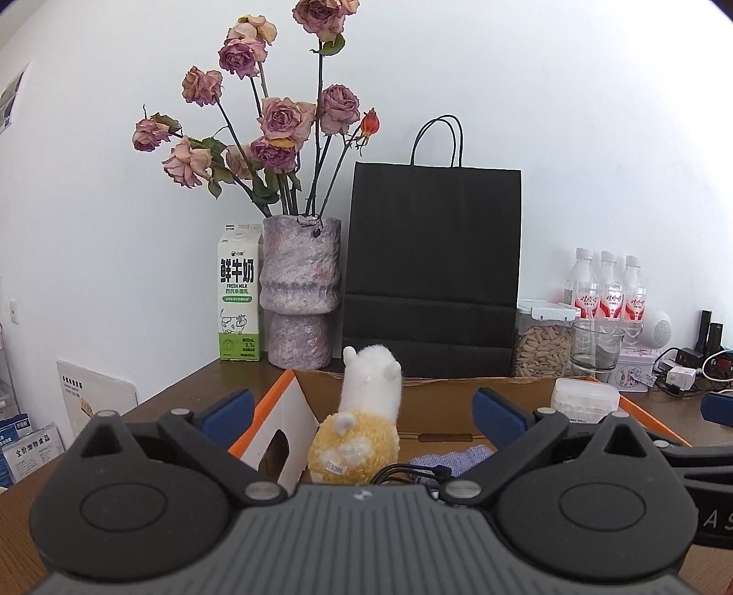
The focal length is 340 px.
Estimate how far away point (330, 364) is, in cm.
55.7
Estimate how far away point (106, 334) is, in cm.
71.3
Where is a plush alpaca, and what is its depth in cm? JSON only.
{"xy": [357, 440], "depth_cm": 20.0}
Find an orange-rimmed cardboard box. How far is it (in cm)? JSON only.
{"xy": [434, 424], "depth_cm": 33.4}
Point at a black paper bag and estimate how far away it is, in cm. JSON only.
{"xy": [434, 236], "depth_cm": 47.2}
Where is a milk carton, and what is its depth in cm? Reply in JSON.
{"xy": [240, 246], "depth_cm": 52.8}
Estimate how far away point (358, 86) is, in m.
0.547
